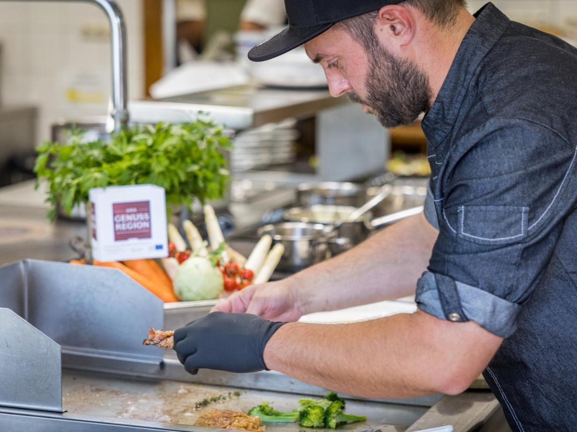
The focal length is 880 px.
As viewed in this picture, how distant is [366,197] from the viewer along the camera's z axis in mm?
3064

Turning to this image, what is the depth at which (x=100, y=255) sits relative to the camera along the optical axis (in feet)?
6.27

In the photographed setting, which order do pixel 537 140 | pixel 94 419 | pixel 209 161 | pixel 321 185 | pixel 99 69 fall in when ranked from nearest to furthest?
1. pixel 537 140
2. pixel 94 419
3. pixel 209 161
4. pixel 321 185
5. pixel 99 69

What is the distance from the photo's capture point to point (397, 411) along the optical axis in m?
1.60

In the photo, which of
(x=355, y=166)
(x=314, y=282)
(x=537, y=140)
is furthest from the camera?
(x=355, y=166)

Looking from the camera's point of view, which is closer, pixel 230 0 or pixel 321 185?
pixel 321 185

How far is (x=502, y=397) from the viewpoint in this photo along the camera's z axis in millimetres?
1465

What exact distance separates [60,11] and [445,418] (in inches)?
184

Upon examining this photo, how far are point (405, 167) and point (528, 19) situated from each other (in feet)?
6.54

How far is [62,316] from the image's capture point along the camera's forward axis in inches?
69.4

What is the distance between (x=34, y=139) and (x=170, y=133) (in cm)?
383

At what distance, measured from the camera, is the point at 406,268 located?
1.77 metres

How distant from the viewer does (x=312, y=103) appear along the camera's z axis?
2827mm

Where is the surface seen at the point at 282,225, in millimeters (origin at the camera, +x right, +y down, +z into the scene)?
(-16, 28, 2522)

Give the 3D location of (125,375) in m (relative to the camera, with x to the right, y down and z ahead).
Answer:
(-0.32, 0.31, 1.72)

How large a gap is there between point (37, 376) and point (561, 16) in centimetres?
483

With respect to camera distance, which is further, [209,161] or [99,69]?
[99,69]

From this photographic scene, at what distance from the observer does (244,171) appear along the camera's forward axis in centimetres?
386

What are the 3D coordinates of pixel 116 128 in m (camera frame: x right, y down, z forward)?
(-0.42, -0.22, 2.18)

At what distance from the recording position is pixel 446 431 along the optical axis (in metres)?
1.33

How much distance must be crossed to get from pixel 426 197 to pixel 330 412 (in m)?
0.51

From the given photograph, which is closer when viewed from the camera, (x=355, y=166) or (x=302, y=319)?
(x=302, y=319)

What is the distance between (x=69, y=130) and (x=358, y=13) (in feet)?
4.54
